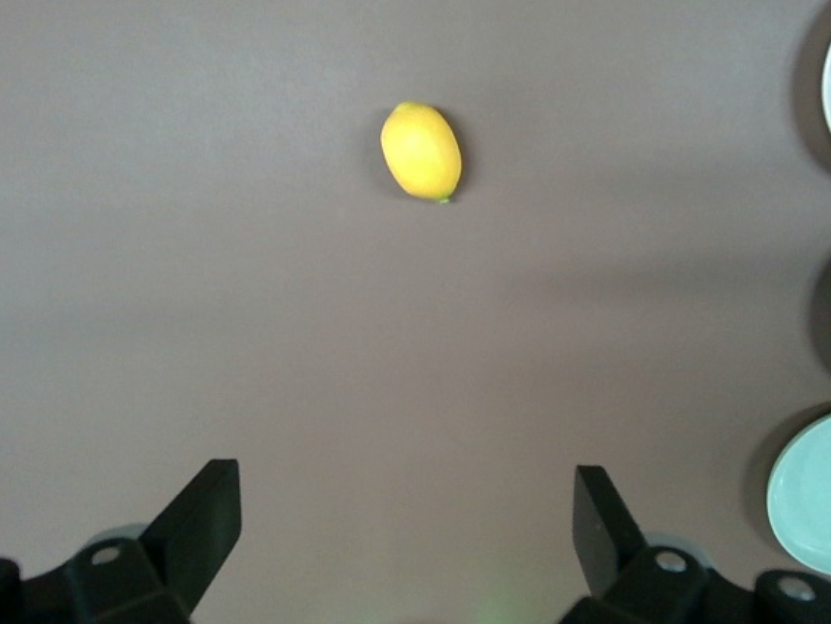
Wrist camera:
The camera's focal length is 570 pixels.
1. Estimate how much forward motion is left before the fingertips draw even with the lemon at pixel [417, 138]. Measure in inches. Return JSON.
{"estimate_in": 12.8}
